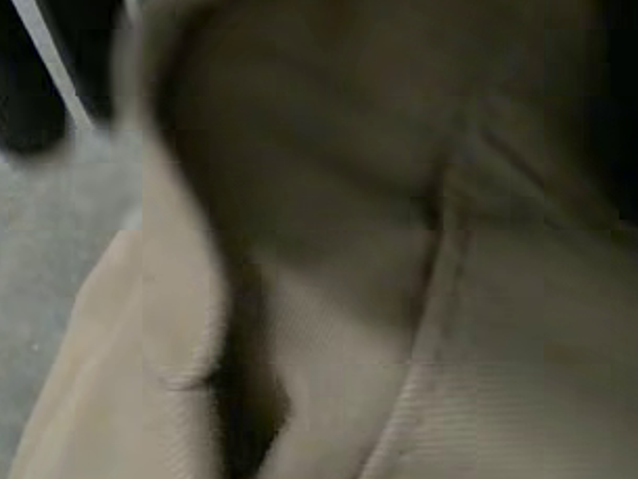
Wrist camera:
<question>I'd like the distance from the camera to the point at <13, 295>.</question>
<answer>43.6 centimetres.</answer>
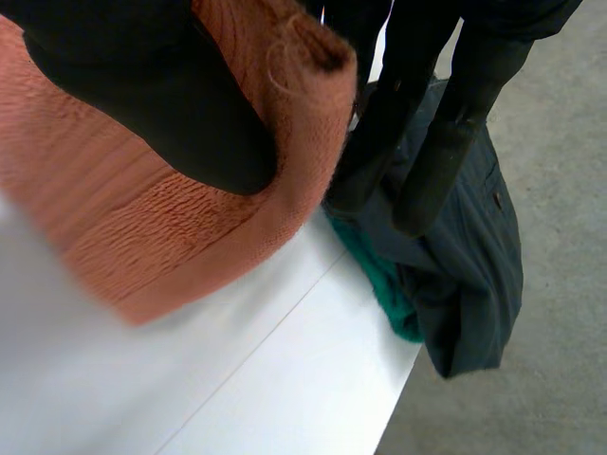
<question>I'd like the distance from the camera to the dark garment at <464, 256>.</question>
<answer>24.1 centimetres.</answer>
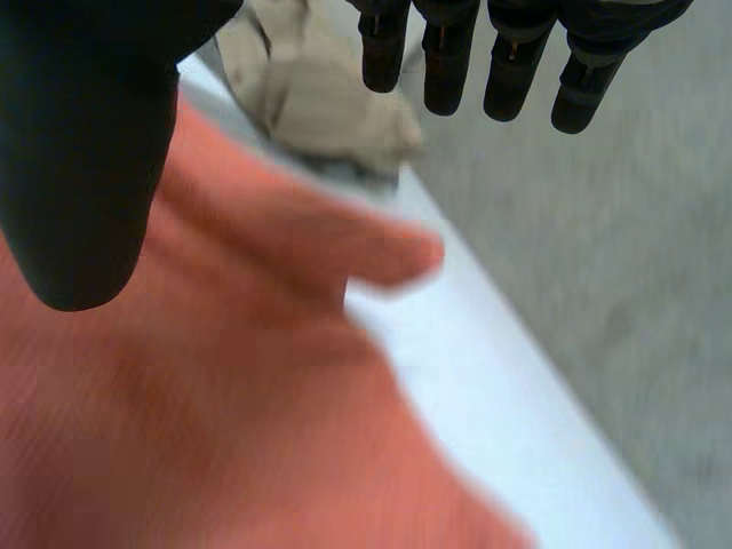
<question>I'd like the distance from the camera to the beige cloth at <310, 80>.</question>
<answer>40.4 centimetres.</answer>
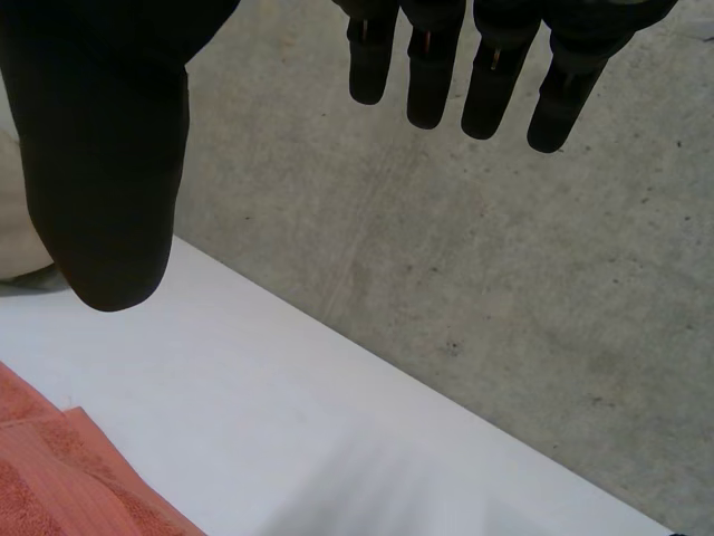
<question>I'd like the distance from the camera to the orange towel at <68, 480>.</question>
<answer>28.4 centimetres.</answer>
